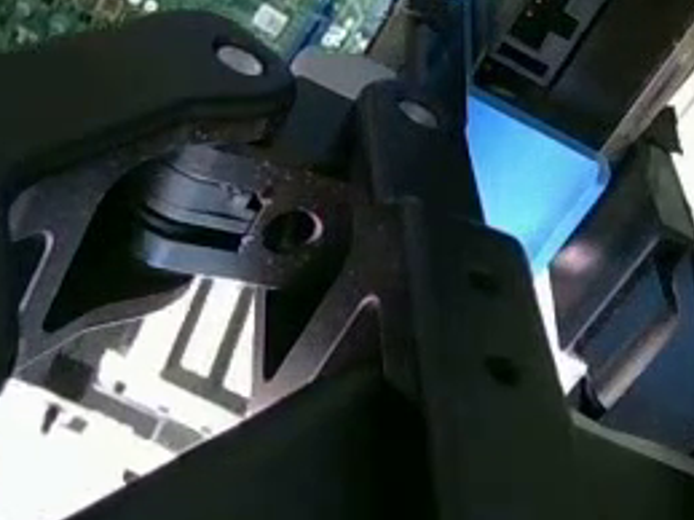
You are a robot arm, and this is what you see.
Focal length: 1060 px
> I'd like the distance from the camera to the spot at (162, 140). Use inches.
3.8
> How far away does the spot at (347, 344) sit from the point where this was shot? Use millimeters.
97
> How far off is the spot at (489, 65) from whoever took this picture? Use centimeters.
14.1
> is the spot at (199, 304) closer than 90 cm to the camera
yes
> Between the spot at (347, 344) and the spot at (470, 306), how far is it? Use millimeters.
15
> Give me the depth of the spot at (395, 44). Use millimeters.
143
